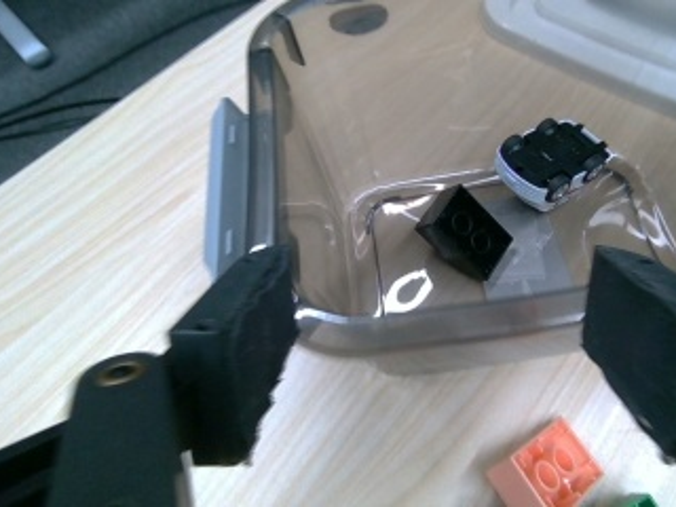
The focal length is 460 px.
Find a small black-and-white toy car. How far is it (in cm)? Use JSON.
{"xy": [554, 159], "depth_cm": 25.8}
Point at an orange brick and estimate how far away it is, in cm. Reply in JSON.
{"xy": [541, 472], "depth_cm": 20.0}
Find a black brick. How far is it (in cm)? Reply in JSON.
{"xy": [465, 229], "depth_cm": 25.8}
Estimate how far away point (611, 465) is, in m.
0.225
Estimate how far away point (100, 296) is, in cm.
28.0
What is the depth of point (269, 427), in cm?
24.1
